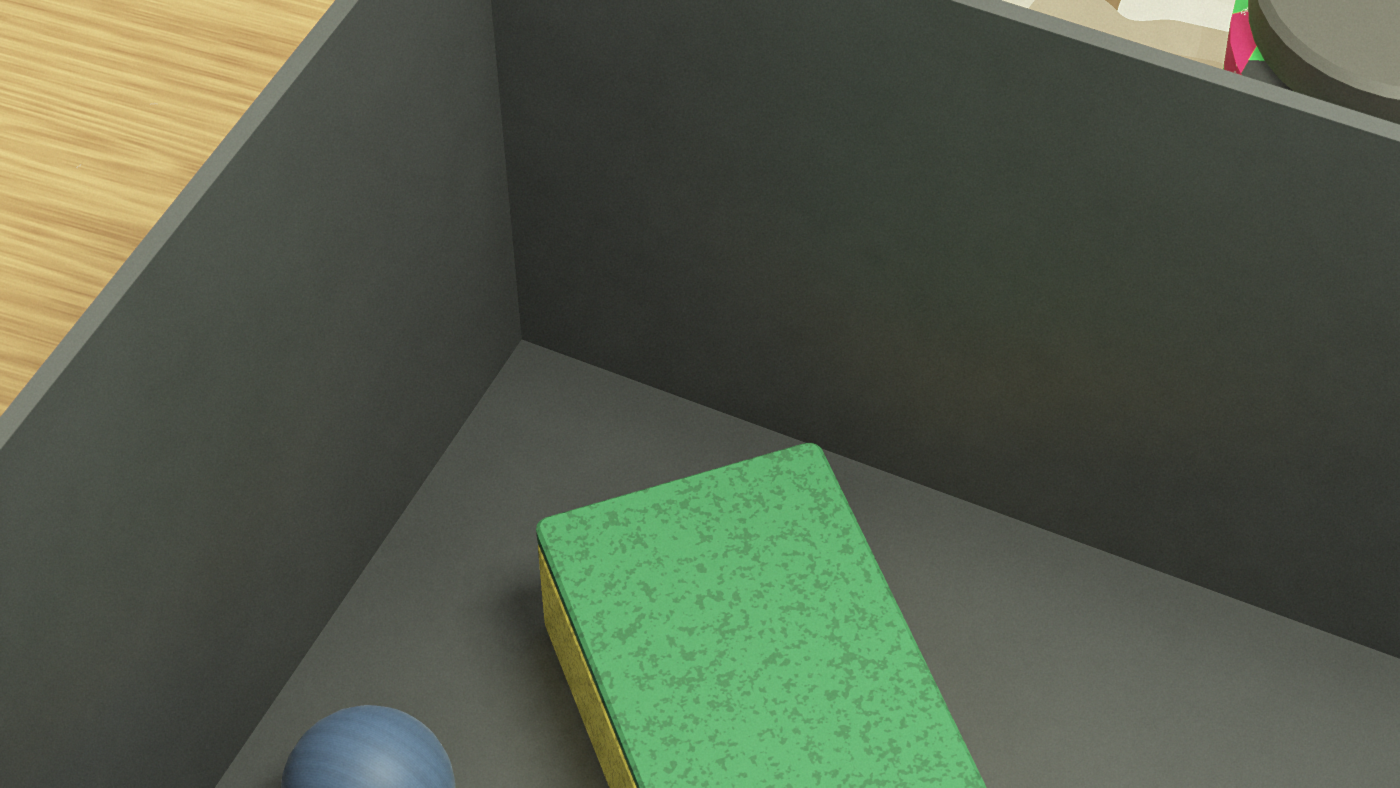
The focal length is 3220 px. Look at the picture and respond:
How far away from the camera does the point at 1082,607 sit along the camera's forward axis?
0.788m

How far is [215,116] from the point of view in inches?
35.68

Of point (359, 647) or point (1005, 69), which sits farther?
point (359, 647)

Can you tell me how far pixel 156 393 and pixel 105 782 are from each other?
0.314 feet

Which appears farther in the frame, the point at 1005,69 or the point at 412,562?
the point at 412,562

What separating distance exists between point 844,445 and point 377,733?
6.21 inches

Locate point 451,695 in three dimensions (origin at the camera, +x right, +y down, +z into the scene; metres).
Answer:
(-0.060, 0.073, 0.775)

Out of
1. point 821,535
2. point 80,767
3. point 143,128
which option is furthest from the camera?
point 143,128

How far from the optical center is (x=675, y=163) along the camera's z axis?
30.16 inches

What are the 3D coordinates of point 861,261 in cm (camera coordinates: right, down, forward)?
(3.8, -3.1, 76.1)

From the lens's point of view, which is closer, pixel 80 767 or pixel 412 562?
pixel 80 767

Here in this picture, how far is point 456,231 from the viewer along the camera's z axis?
2.564ft

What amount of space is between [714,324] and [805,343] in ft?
0.084

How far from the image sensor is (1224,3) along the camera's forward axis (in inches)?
81.31

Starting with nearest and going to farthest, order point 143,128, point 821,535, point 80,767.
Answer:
point 80,767, point 821,535, point 143,128

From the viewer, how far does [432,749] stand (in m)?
0.727

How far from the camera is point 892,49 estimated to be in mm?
704

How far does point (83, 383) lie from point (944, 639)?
243 millimetres

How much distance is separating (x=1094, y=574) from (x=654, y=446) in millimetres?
117

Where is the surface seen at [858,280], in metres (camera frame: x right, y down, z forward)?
(0.038, -0.027, 0.767)

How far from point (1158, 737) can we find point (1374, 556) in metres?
0.066

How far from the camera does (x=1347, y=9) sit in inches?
28.72

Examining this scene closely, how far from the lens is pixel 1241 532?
77.0 cm
